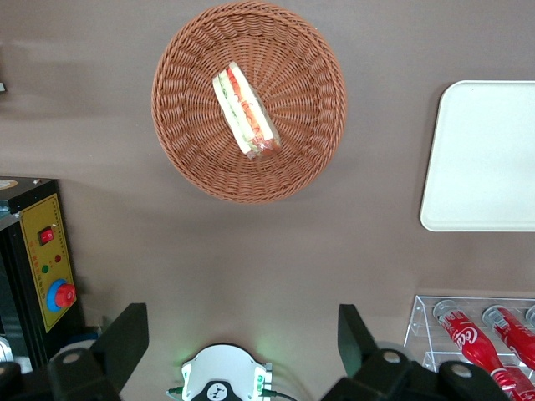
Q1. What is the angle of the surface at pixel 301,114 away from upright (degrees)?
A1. 86

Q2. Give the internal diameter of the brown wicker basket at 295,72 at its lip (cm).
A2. 27

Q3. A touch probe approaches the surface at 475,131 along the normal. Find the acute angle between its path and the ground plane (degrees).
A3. 89

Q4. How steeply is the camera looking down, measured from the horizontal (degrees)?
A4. 70

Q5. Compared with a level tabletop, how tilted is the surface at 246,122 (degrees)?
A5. 43

